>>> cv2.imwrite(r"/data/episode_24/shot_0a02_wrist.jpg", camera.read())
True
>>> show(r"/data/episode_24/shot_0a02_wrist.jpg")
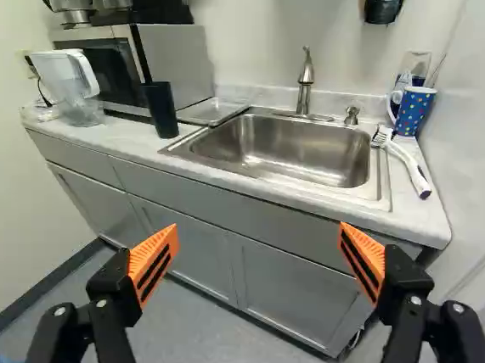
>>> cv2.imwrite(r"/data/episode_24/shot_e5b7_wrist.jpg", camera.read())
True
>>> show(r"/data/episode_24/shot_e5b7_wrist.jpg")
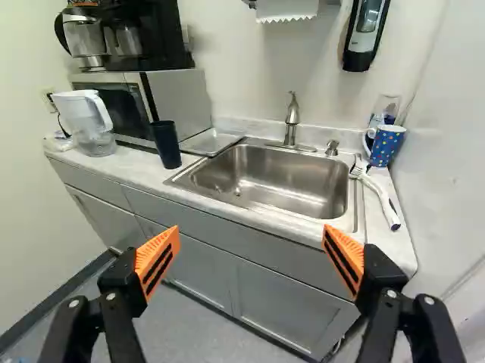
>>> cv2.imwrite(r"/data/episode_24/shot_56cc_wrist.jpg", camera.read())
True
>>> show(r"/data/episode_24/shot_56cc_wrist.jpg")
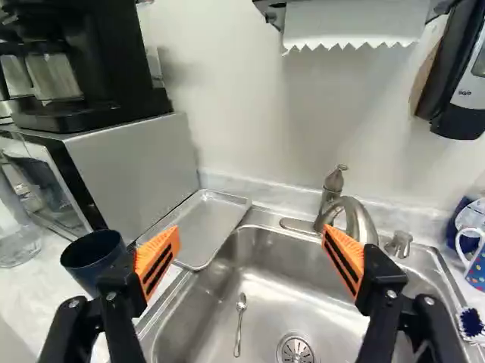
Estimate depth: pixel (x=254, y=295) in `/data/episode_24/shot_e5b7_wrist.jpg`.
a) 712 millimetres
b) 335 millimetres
a)

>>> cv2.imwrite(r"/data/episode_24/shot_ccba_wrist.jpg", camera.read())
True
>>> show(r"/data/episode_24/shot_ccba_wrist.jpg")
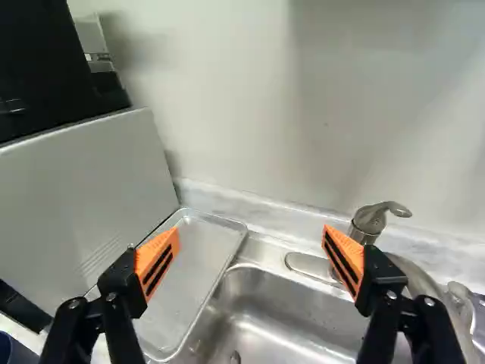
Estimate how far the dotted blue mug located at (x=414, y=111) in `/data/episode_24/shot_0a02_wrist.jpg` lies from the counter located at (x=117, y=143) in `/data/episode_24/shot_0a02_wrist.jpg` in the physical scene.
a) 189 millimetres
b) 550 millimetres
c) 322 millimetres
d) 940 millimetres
d)

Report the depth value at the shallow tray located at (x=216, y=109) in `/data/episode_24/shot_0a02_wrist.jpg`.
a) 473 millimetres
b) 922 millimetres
b)

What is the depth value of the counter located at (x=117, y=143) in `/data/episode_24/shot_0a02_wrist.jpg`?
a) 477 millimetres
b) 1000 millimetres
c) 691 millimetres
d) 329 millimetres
c)

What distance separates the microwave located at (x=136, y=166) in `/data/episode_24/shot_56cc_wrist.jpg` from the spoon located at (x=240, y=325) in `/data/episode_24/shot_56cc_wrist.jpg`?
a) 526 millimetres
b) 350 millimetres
a)

